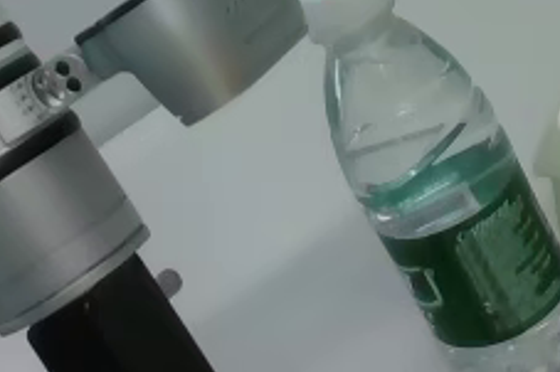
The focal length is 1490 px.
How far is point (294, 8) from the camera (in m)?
0.481
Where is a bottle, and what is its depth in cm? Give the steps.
Pixel: (432, 168)
Endpoints: (366, 211), (504, 134)
Span in the image = sqrt((504 - 366)**2 + (211 - 134)**2) = 158 px
Real span ~ 5.7 cm
Depth = focal length * real span / span in the image = 1490 * 5.7 / 158 = 53.8 cm
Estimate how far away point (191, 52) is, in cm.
45.8
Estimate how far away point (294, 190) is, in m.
0.782
